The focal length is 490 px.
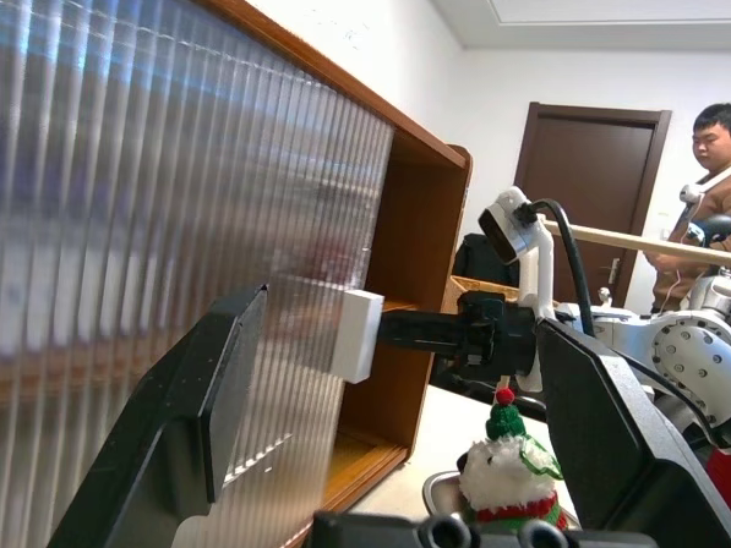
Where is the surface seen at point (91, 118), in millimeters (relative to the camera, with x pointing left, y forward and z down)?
(87, 154, -50)

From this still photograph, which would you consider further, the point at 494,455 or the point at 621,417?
the point at 494,455

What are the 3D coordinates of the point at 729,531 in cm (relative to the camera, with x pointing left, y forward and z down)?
(-4.7, 6.1, 3.4)

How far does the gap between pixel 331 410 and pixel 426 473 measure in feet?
0.73

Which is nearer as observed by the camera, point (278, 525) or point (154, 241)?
point (154, 241)

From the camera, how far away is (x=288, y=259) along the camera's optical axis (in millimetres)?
253

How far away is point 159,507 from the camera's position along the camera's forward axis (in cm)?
6.9

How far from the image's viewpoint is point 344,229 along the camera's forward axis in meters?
0.29

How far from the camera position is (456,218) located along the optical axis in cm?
45.3

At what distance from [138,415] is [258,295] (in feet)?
0.13

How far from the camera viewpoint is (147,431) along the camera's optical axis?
0.221 ft

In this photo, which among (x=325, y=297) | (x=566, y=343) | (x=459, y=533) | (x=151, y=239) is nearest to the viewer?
(x=459, y=533)

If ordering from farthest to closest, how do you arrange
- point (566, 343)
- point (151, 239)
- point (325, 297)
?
point (325, 297), point (151, 239), point (566, 343)

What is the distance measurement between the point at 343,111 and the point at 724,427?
0.31 m

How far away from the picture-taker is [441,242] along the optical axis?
461mm

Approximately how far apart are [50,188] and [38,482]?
10.0cm

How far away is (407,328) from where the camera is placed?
1.052ft

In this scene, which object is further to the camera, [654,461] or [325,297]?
[325,297]

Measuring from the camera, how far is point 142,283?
0.18 meters

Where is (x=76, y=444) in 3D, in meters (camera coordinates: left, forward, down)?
(0.104, 0.172, 0.062)

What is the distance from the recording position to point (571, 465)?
92 millimetres

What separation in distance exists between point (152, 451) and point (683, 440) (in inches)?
3.07

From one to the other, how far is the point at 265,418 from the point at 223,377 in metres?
0.20
